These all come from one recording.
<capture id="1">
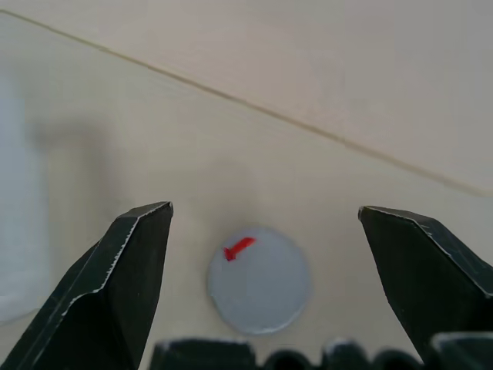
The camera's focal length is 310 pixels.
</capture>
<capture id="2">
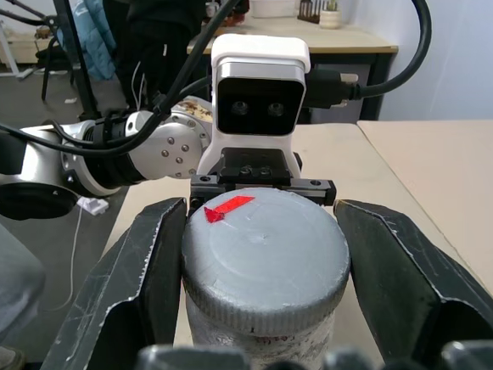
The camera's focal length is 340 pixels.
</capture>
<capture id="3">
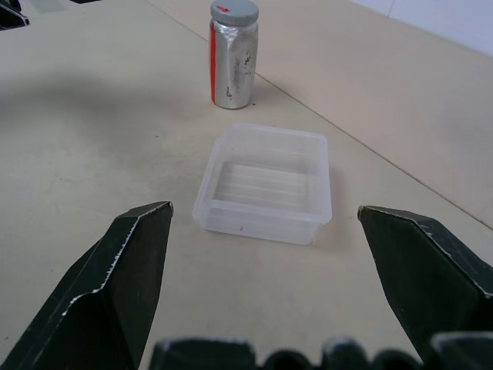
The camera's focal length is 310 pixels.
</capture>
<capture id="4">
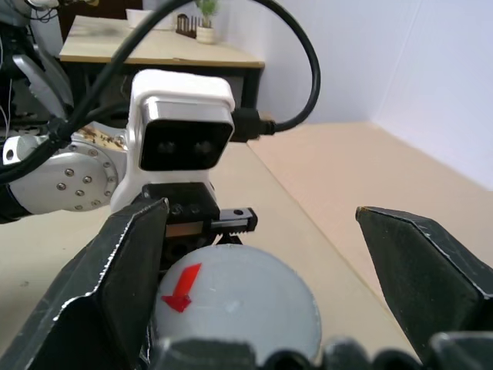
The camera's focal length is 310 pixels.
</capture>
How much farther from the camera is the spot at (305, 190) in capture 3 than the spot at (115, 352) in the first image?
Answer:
235 mm
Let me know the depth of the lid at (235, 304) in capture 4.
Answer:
87 mm
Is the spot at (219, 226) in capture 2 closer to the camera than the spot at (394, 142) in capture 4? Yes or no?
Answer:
Yes
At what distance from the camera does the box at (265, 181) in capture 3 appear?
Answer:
303 mm
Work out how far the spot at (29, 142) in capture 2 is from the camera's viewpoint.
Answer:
265 mm
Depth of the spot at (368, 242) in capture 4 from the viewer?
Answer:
96 mm
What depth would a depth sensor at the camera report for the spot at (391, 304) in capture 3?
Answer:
84 mm
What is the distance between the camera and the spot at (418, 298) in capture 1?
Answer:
71 mm
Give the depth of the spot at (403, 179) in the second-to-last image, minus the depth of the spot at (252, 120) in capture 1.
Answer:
139 mm
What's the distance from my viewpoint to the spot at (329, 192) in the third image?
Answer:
273 mm
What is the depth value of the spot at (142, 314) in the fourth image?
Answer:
76 mm
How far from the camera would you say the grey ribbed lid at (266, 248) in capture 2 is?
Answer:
88 mm
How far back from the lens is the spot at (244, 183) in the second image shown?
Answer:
161 mm
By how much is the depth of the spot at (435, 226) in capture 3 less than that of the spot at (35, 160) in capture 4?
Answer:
90 mm
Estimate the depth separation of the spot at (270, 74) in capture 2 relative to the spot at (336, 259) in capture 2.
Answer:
59 mm
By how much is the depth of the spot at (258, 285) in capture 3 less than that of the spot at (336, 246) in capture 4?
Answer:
165 mm
